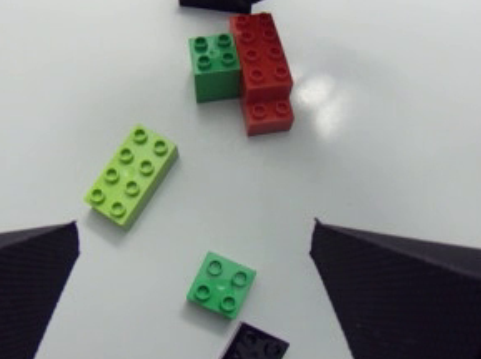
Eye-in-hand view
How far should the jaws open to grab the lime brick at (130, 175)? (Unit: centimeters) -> 3.4
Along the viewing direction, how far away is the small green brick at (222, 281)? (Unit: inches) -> 8.1
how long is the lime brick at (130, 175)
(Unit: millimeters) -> 62
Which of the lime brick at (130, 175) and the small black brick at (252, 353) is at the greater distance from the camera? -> lime brick
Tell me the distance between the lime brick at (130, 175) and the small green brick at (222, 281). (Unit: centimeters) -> 8.7
